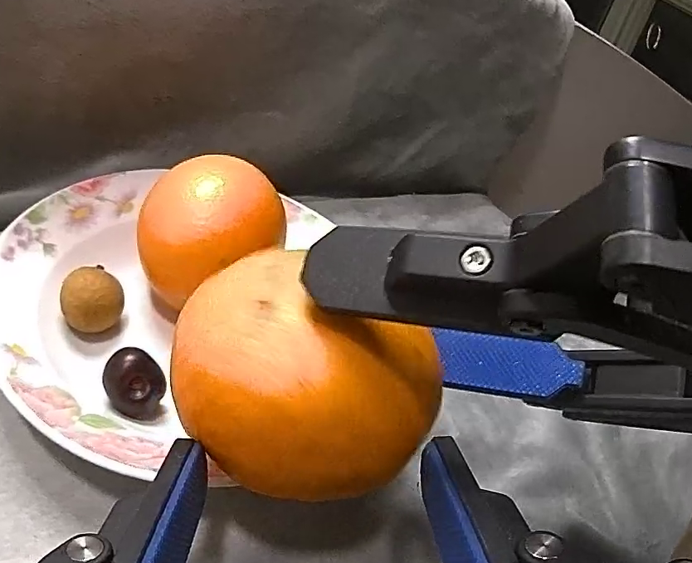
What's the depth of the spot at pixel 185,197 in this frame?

The spot at pixel 185,197 sits about 19.2 centimetres away.

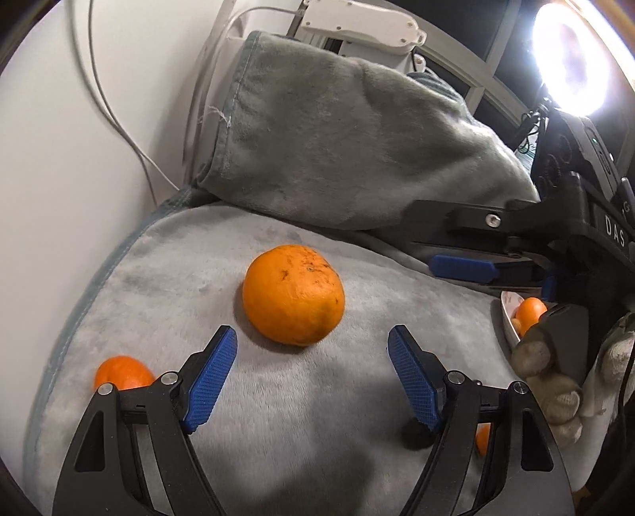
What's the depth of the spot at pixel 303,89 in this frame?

The spot at pixel 303,89 sits about 18.9 centimetres away.

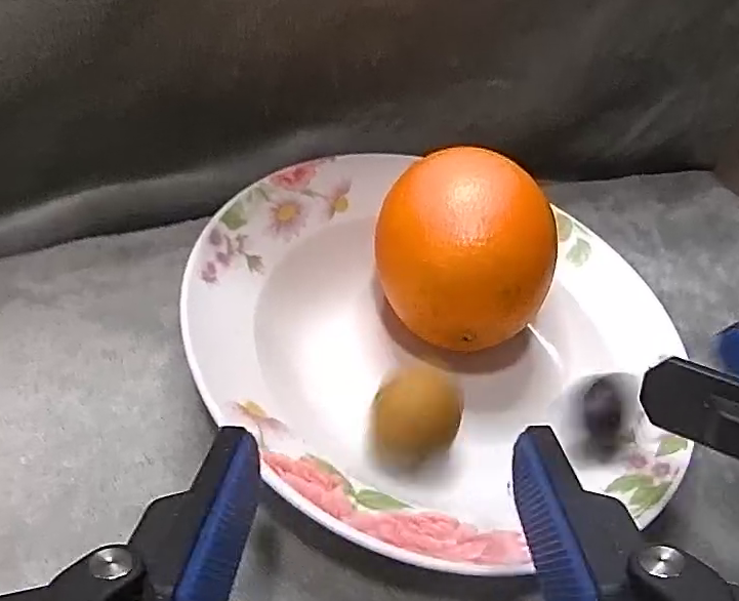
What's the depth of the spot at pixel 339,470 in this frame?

The spot at pixel 339,470 sits about 17.1 centimetres away.

